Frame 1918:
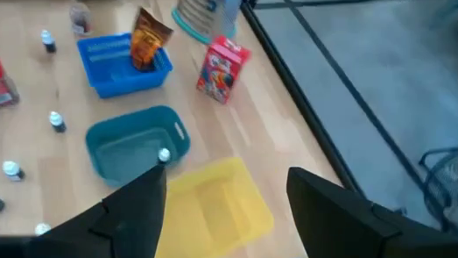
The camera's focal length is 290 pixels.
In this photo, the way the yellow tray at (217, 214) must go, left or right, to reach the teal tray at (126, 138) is left.
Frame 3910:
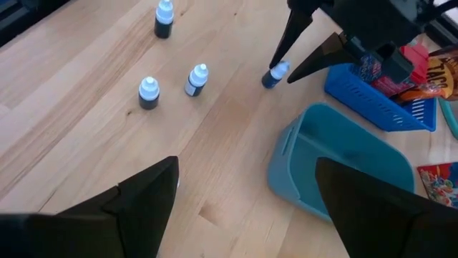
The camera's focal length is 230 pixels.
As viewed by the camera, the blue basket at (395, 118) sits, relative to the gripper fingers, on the right.
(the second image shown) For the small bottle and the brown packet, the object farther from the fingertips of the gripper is the brown packet.
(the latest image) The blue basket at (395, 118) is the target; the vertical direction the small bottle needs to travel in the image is down.
